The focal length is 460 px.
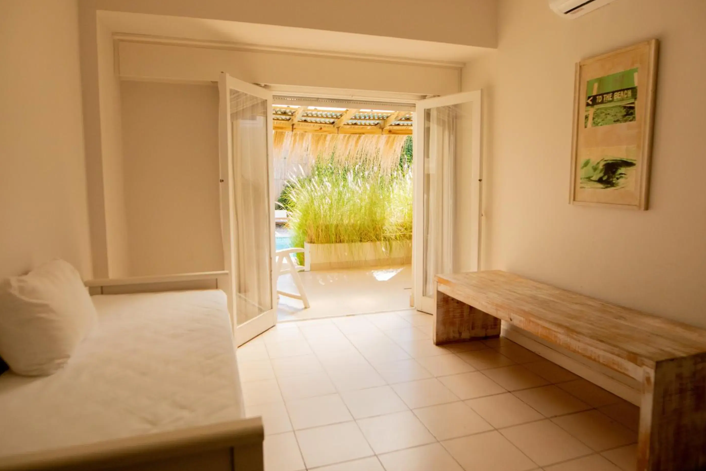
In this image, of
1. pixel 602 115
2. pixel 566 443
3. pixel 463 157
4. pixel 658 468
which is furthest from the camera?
pixel 463 157

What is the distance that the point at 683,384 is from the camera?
1846mm

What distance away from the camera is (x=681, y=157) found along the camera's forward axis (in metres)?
2.27

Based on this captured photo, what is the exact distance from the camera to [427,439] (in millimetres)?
2260

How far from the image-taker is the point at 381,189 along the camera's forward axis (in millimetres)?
7121

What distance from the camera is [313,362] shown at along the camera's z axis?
3238mm

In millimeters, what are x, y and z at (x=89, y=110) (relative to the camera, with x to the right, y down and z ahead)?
(-1713, -814, 3002)

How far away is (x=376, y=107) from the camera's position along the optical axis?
438 cm

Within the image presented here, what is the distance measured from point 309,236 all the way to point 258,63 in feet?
11.3

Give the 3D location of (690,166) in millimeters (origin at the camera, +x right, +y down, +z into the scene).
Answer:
(1642, -334, 2228)

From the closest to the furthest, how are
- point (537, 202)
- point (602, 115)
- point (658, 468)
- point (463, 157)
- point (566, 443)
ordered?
point (658, 468) → point (566, 443) → point (602, 115) → point (537, 202) → point (463, 157)

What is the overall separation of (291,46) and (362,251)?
12.3 feet

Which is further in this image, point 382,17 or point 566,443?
point 382,17

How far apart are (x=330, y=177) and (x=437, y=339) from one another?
154 inches

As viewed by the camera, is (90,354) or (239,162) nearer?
(90,354)

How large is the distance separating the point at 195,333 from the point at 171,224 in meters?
1.91

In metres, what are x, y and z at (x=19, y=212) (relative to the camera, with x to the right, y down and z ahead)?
(-1.46, -0.10, 2.03)

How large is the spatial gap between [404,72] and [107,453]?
370 cm

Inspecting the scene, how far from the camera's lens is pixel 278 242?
9443 mm

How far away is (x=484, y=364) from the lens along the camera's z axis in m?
3.19

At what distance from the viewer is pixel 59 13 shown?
256 centimetres

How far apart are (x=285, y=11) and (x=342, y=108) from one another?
1.26m

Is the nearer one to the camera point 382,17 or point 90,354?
point 90,354
